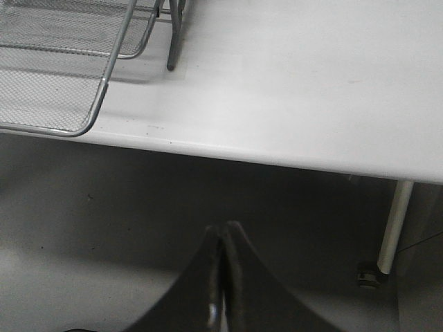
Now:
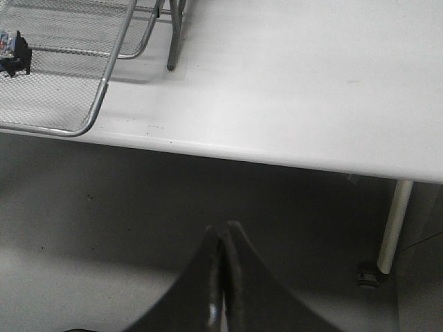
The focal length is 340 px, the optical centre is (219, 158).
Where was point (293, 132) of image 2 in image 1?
[293, 132]
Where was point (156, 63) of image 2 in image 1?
[156, 63]
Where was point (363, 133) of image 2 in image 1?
[363, 134]
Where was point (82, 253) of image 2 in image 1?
[81, 253]
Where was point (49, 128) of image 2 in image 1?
[48, 129]
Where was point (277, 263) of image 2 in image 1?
[277, 264]
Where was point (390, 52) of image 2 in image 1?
[390, 52]
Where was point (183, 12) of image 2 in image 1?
[183, 12]
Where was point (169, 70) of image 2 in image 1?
[169, 70]
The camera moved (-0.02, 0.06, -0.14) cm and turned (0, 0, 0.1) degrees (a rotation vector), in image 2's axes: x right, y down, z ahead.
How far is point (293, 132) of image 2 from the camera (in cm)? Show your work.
In image 1: (293, 132)
Lens distortion: small
Without the rotation = (293, 132) rotated by (0, 0, -0.1) degrees = (293, 132)
Shift in x = 293 - 293 = 0 px, too small to triangulate
Estimated depth: about 42.0 cm
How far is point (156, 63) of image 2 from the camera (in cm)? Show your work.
In image 1: (156, 63)
Lens distortion: small
Without the rotation = (156, 63) rotated by (0, 0, -0.1) degrees = (156, 63)
Shift in x = 156 - 156 = 0 px, too small to triangulate
Estimated depth: about 47.0 cm
